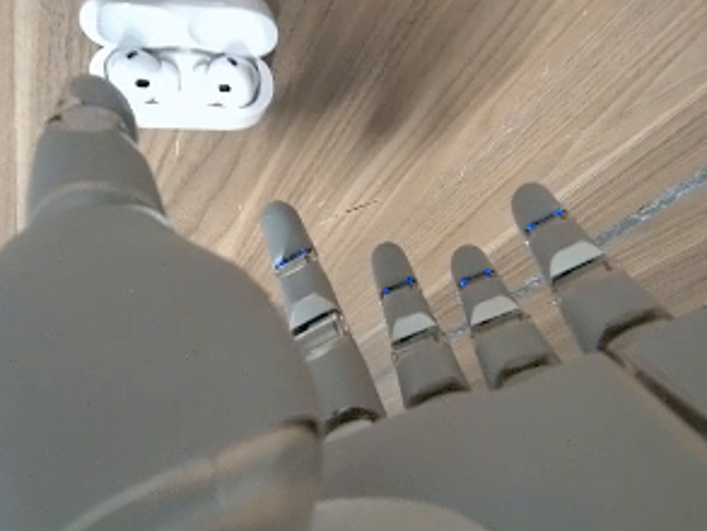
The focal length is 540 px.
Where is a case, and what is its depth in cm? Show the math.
Location: (179, 51)
Endpoints: (98, 51), (267, 57)
Apparent size = √((267 - 98)² + (57 - 51)²) = 169 px
Physical size ≈ 5.4 cm
Distance = focal length · physical size / apparent size = 540 · 5.4 / 169 = 17.3 cm
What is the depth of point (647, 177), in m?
0.318
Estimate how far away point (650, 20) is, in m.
0.213
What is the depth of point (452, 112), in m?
0.246
